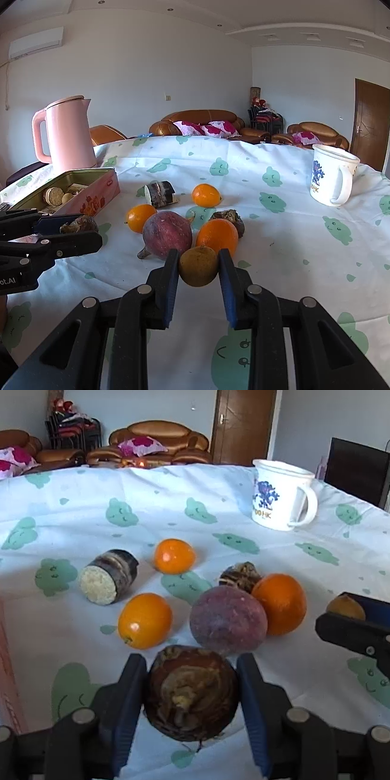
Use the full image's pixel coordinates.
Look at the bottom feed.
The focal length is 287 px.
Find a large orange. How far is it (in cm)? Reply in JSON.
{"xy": [280, 603], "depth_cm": 20.1}
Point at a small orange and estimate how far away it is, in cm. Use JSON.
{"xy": [174, 555], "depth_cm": 26.8}
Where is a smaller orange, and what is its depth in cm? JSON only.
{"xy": [146, 621], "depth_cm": 18.2}
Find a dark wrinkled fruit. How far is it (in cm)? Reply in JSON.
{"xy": [240, 576], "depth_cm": 24.4}
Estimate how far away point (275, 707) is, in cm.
8.2
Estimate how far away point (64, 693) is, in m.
0.15
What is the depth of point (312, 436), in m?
2.49
